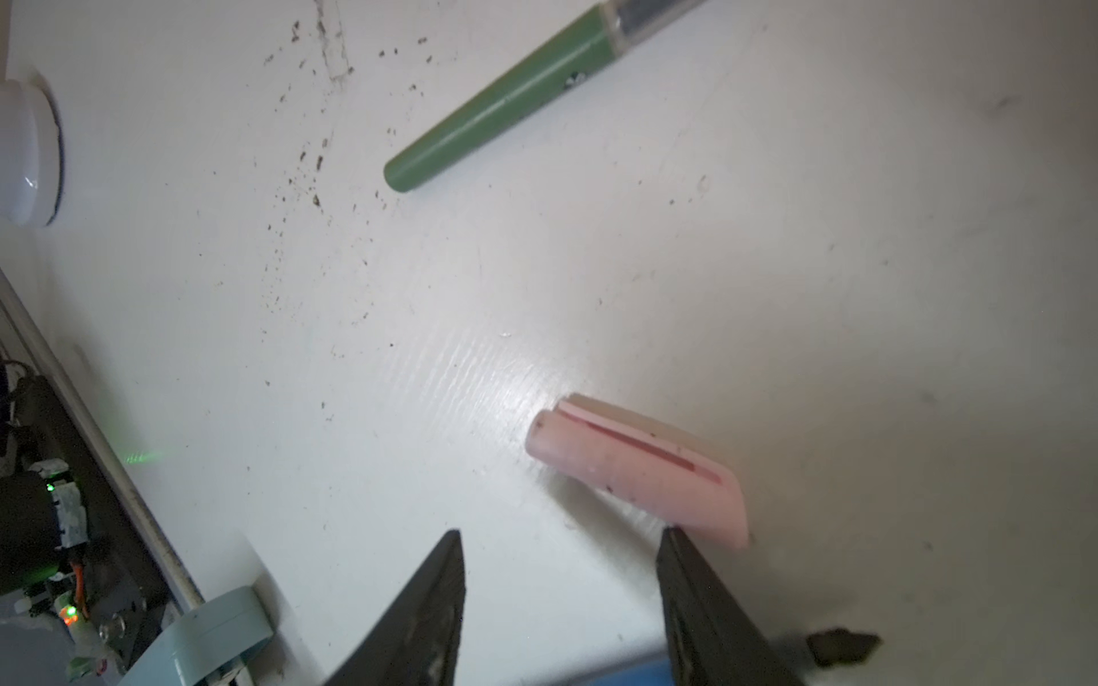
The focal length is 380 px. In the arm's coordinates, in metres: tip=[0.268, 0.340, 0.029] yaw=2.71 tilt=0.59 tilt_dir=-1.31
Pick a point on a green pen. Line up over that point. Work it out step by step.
Green pen: at (615, 24)
Where the gripper would land: (584, 514)
Error right in the image: about 0.013 m
Error up in the image: about 0.118 m
Image right, in the arm's axes = (cos(yaw), sin(yaw)) = (cos(2.71), sin(2.71)) = (-0.908, 0.418)
Image up, in the arm's axes = (-sin(yaw), cos(yaw)) = (-0.418, -0.908)
Move = error right * image right + error up * image up = 0.013 * (-0.908, 0.418) + 0.118 * (-0.418, -0.908) = (-0.061, -0.102) m
Goal = tip + move = (0.268, 0.340) + (-0.061, -0.102) = (0.207, 0.238) m
Length of the move = sqrt((-0.061)^2 + (-0.102)^2) = 0.119 m
Lined up before the move (within 0.02 m)? 0.119 >= 0.02, so no
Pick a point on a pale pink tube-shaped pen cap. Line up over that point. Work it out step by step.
Pale pink tube-shaped pen cap: at (627, 463)
Where the gripper would land: (584, 514)
Error right in the image: about 0.015 m
Error up in the image: about 0.019 m
Image right, in the arm's axes = (cos(yaw), sin(yaw)) = (cos(2.71), sin(2.71)) = (-0.908, 0.418)
Image up, in the arm's axes = (-sin(yaw), cos(yaw)) = (-0.418, -0.908)
Move = error right * image right + error up * image up = 0.015 * (-0.908, 0.418) + 0.019 * (-0.418, -0.908) = (-0.022, -0.011) m
Goal = tip + move = (0.268, 0.340) + (-0.022, -0.011) = (0.246, 0.329) m
Length of the move = sqrt((-0.022)^2 + (-0.011)^2) = 0.025 m
Lined up before the move (within 0.02 m)? 0.025 >= 0.02, so no
